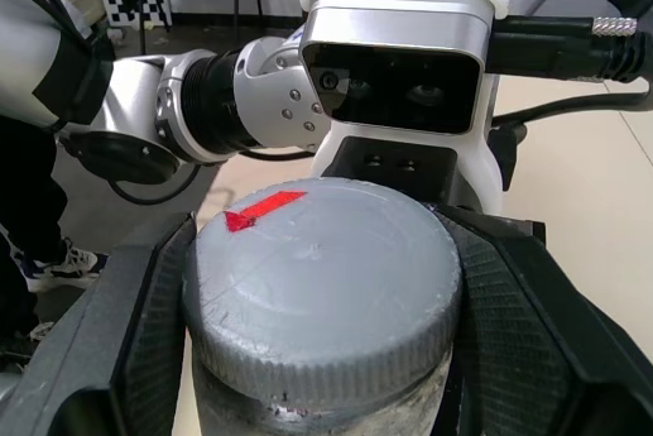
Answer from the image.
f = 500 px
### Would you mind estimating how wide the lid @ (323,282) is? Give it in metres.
0.043 metres

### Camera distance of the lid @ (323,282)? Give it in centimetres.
7.9 centimetres

